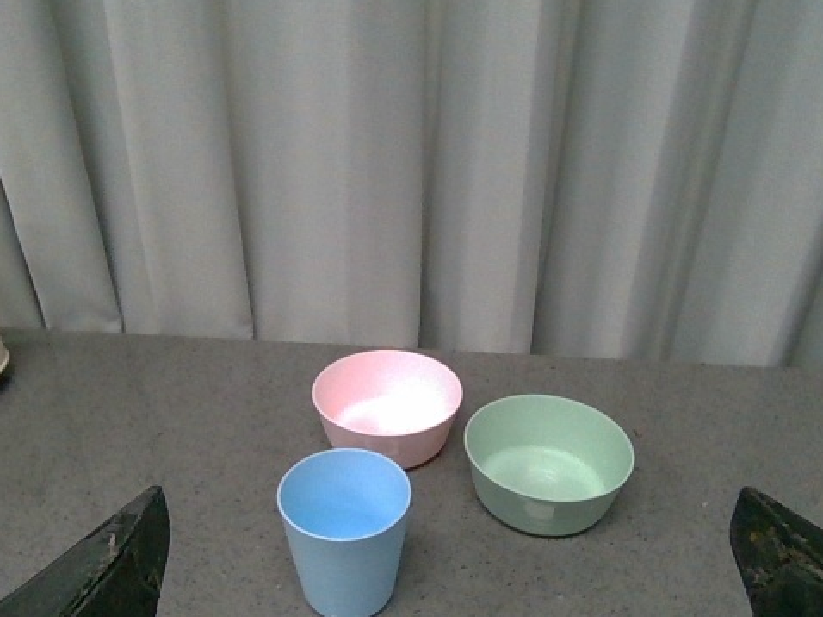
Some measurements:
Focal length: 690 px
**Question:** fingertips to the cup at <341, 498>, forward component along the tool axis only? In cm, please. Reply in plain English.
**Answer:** Around 25.6 cm to go.

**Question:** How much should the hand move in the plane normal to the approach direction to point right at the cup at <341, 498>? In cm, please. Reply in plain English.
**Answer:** Move the gripper 3.3 cm to the left and 23.1 cm down.

